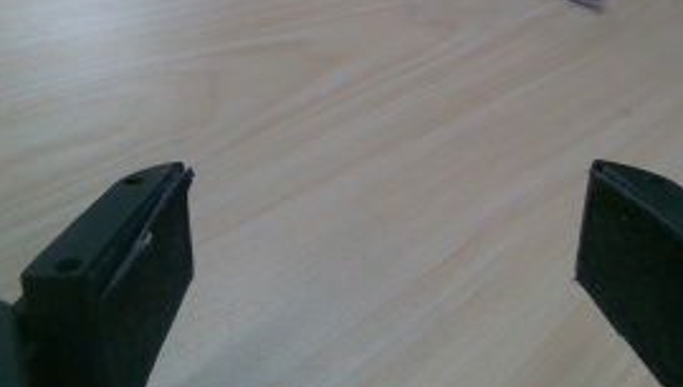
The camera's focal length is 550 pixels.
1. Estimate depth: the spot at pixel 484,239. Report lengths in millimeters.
200 mm
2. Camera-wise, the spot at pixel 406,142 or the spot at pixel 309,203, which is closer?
the spot at pixel 309,203
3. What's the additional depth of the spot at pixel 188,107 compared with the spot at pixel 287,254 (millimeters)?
26 mm
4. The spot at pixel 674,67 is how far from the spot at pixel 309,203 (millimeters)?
263 mm
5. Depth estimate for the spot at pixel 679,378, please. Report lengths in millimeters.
78 mm
